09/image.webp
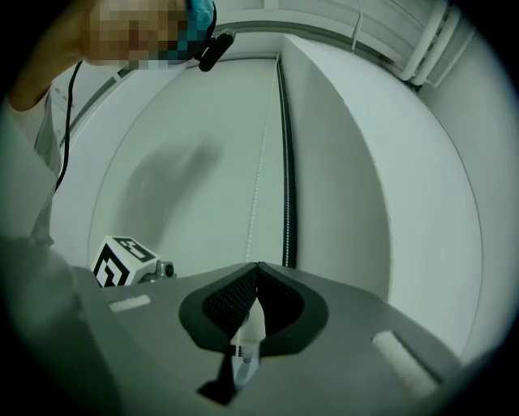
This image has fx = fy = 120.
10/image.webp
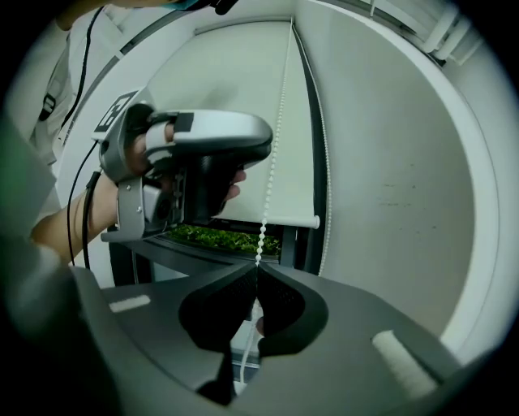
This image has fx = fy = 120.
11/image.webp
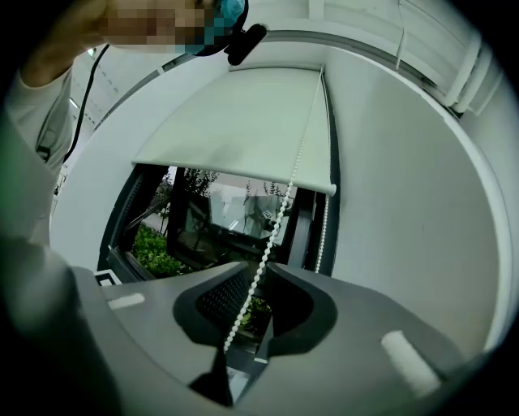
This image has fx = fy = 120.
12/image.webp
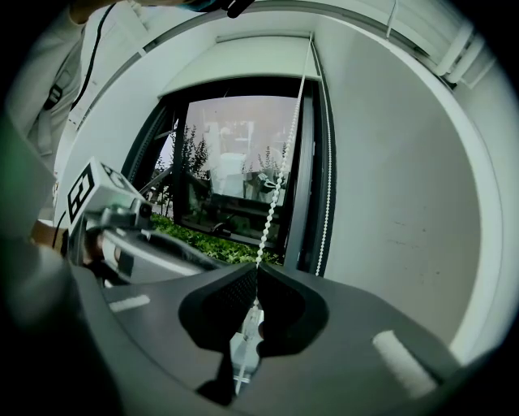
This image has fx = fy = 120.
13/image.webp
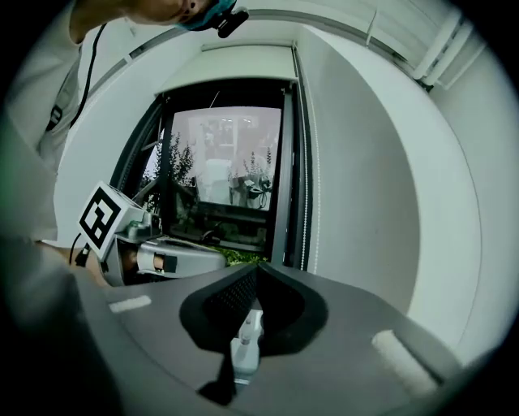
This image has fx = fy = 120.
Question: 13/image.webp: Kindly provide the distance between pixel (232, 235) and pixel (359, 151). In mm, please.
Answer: 678 mm

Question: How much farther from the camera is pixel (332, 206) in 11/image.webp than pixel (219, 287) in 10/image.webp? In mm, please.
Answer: 171 mm

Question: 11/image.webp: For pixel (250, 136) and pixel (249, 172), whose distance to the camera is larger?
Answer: Pixel (250, 136)

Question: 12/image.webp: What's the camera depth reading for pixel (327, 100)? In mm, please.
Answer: 274 mm

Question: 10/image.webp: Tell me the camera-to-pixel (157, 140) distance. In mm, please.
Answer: 71 mm

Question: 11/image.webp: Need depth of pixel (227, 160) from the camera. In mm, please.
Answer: 171 mm

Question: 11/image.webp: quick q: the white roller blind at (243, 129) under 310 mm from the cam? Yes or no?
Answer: Yes

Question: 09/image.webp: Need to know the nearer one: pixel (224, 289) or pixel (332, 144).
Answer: Pixel (224, 289)

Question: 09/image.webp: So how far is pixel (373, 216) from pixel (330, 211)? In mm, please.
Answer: 65 mm

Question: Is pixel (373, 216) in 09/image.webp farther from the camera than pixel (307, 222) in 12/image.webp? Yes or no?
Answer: No

